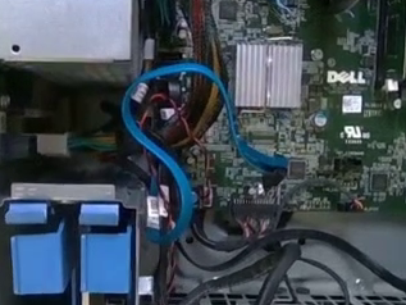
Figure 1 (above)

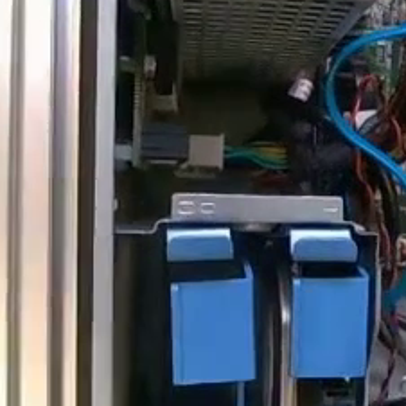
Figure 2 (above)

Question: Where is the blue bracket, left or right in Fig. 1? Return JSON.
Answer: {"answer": "left"}

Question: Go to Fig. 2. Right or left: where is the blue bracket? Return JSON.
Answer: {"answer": "right"}

